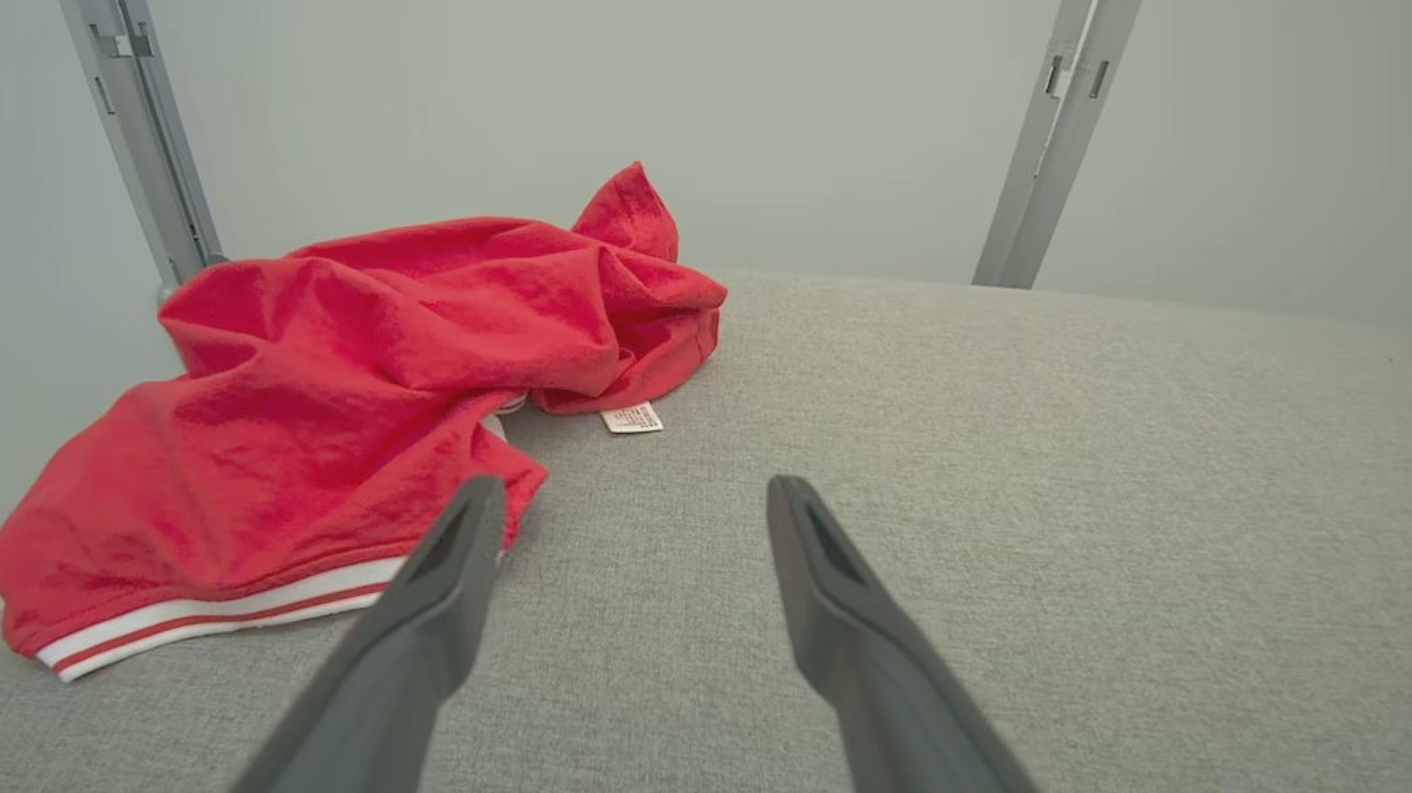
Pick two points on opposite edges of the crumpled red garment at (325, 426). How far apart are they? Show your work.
Physical size ≈ 31.1 cm
Opposite edges: (19, 504), (718, 327)
Size in the image = √((718 - 19)² + (504 - 327)²) = 721 px
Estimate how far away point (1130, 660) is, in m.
0.222
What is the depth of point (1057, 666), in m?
0.221
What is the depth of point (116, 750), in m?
0.204
